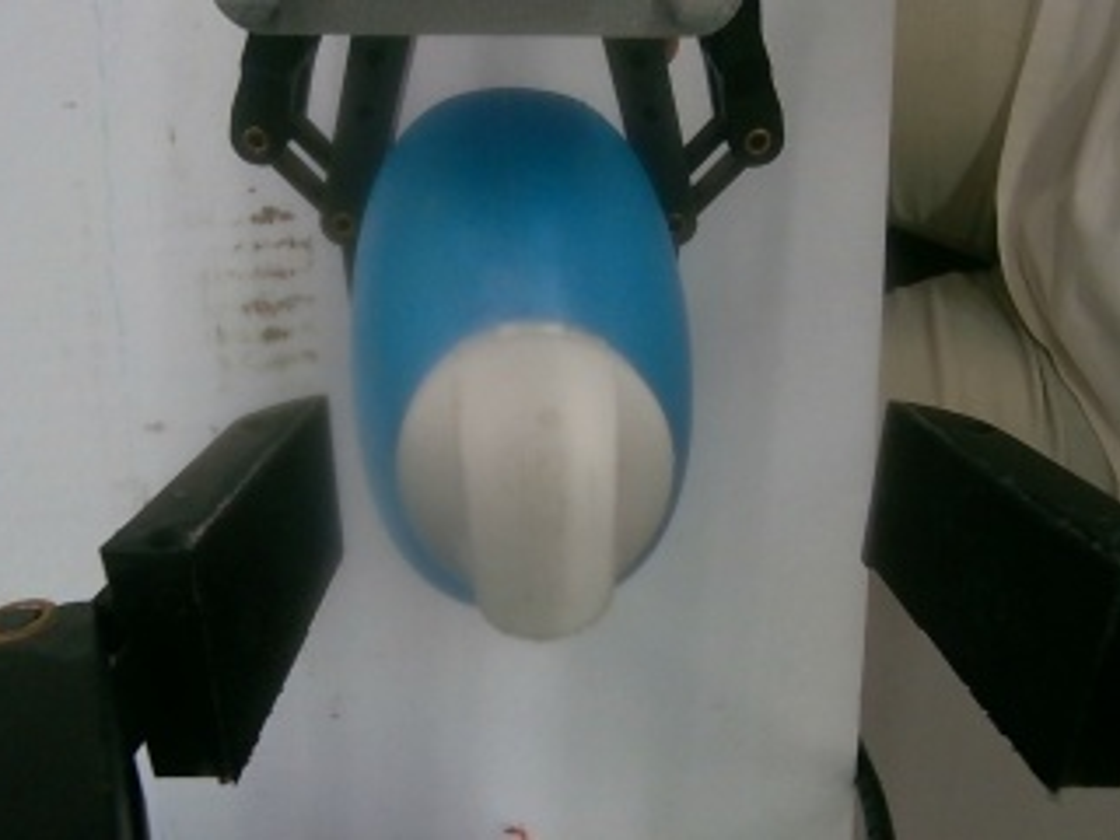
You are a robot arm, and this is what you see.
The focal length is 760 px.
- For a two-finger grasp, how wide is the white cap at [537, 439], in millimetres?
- 33 mm
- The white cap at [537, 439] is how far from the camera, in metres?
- 0.084 m
